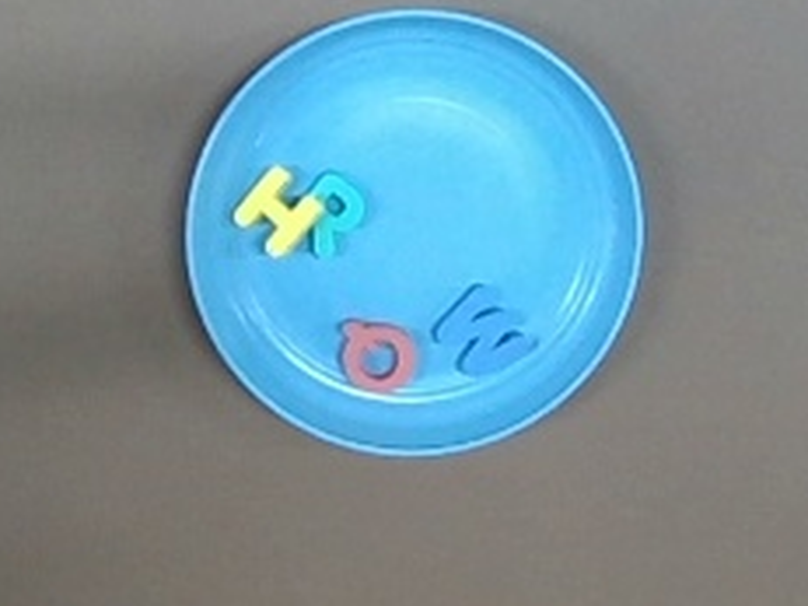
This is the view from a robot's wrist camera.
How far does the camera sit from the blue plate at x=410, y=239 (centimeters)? Approximately 60.4cm
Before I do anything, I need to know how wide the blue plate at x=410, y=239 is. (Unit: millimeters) Approximately 197mm
